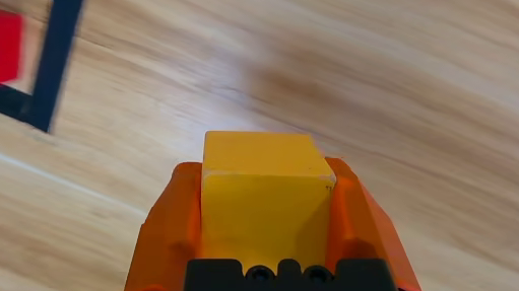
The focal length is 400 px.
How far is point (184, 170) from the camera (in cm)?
13.7
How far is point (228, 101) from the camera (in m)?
0.24
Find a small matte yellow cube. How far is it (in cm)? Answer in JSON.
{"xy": [267, 187], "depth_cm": 12.1}
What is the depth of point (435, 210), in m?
0.25
